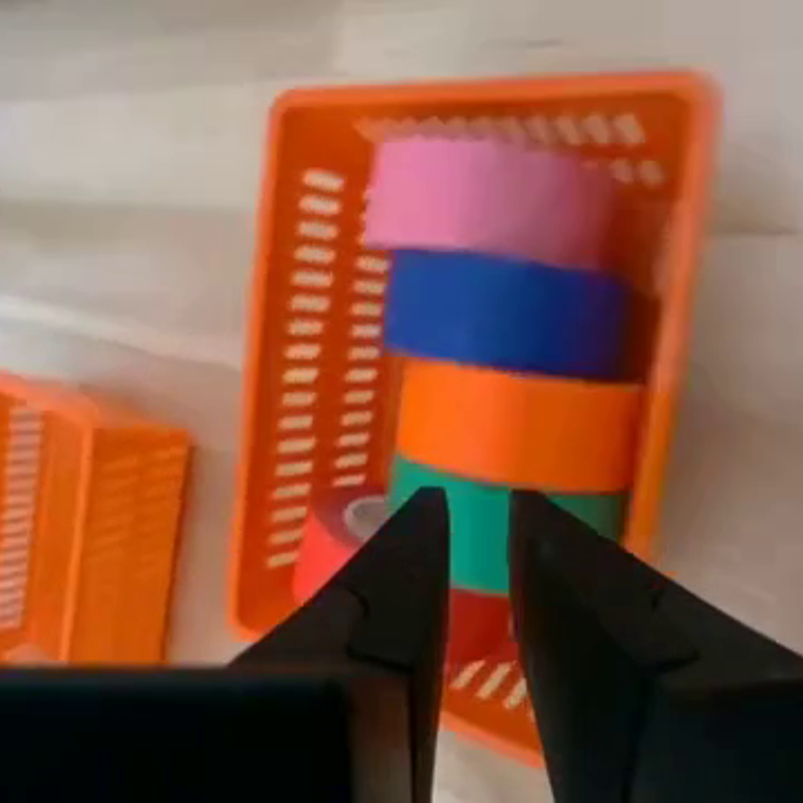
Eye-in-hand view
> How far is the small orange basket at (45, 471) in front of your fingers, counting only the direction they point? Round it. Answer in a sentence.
To be level with the small orange basket at (45, 471), the gripper must still advance 8 inches.
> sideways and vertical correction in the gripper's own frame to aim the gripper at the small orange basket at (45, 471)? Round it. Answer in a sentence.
Aligning the claw with the small orange basket at (45, 471) in the gripper's own frame takes 7 inches left and 4 inches down.
